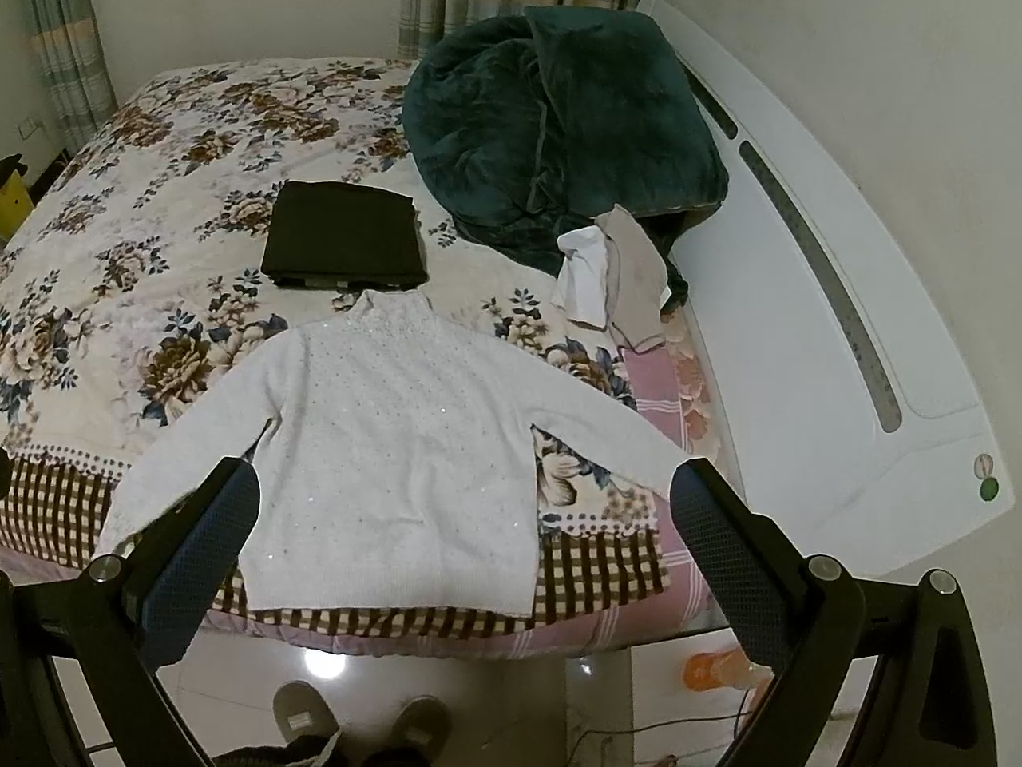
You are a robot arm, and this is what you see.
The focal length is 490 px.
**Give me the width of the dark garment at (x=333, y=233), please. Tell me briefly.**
Just about 12.0 inches.

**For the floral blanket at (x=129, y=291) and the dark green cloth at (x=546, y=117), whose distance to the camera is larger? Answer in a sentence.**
It would be the dark green cloth.

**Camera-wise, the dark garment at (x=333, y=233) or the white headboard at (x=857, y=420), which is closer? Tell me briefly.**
Going with the white headboard.

